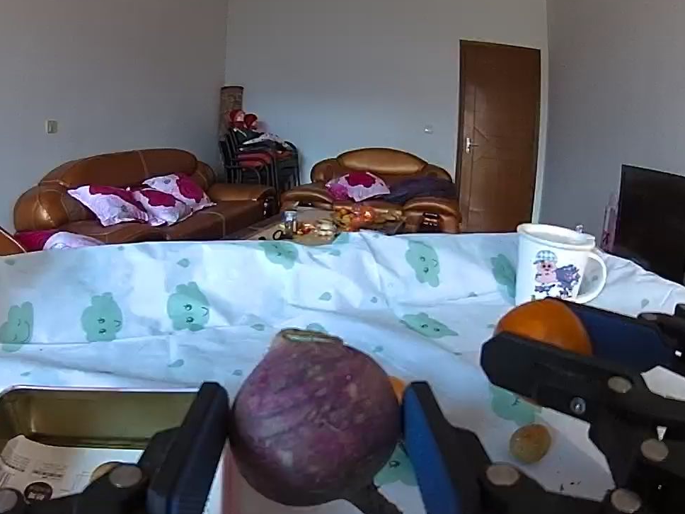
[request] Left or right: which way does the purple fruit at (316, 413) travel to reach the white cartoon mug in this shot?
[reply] Right
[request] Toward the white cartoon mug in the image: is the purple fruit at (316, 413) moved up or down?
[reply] Up
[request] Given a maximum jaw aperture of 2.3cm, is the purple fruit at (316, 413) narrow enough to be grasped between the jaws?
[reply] No
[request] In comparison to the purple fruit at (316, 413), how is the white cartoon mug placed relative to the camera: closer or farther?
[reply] Farther
